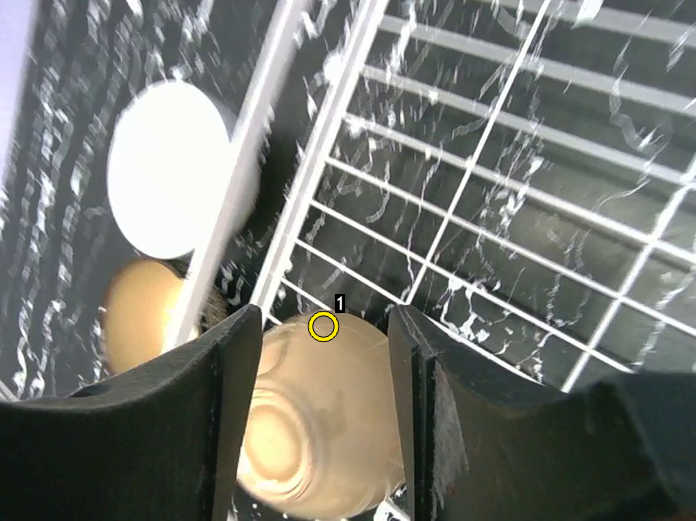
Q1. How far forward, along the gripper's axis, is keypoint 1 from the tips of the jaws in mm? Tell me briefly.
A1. About 35 mm along the axis.

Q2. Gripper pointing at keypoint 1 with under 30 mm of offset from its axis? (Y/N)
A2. N

